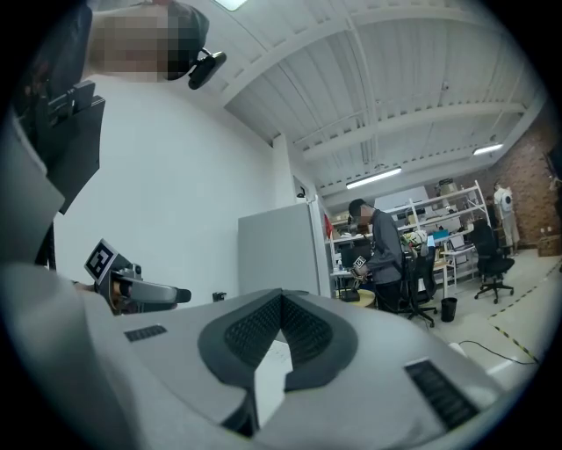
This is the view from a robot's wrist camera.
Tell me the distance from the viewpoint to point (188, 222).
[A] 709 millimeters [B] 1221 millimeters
A
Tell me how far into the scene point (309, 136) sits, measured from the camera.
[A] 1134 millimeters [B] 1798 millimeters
B
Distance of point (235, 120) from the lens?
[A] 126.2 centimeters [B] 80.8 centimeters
A
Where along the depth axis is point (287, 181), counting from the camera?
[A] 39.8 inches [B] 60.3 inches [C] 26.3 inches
B
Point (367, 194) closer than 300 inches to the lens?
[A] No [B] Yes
B
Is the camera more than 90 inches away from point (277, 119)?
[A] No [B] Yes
A
